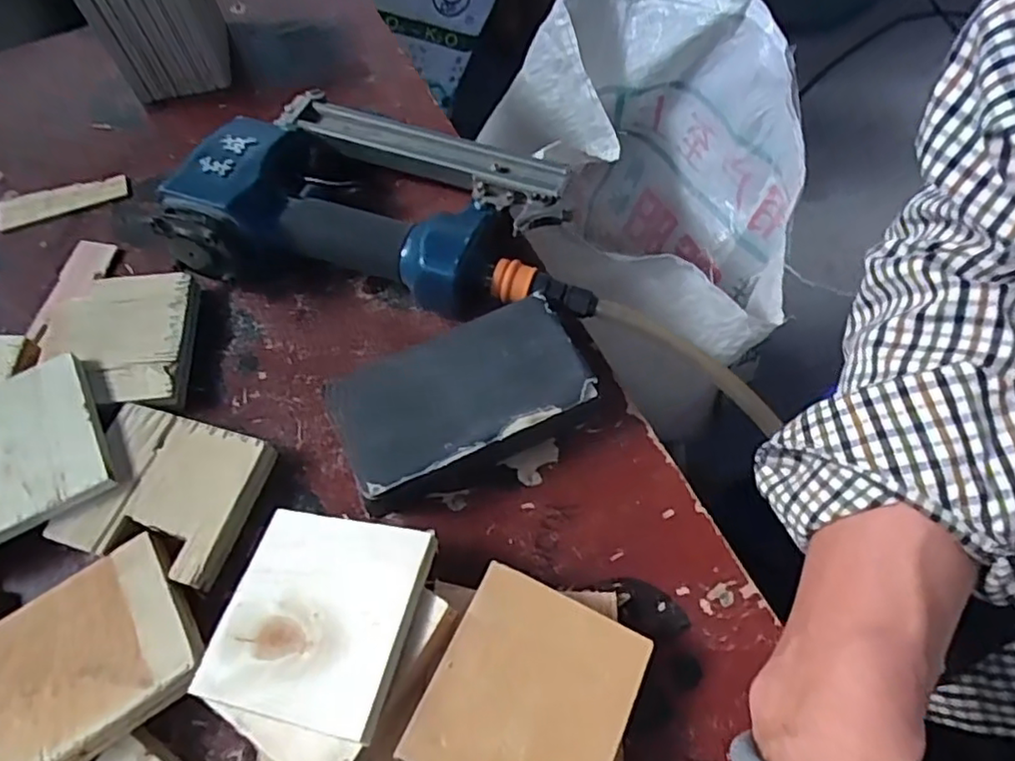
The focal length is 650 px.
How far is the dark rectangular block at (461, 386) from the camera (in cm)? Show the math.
Endpoints: (342, 448), (578, 350)
Physical size ≈ 14.3 cm
Apparent size = √((578 − 342)² + (448 − 350)²) = 256 px
Depth = focal length × physical size / apparent size = 650 × 14.3 / 256 = 36.3 cm
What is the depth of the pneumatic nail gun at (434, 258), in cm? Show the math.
Endpoints: (199, 144), (557, 203)
Physical size ≈ 24.0 cm
Apparent size = √((557 − 199)² + (203 − 144)²) = 363 px
Depth = focal length × physical size / apparent size = 650 × 24.0 / 363 = 43.0 cm
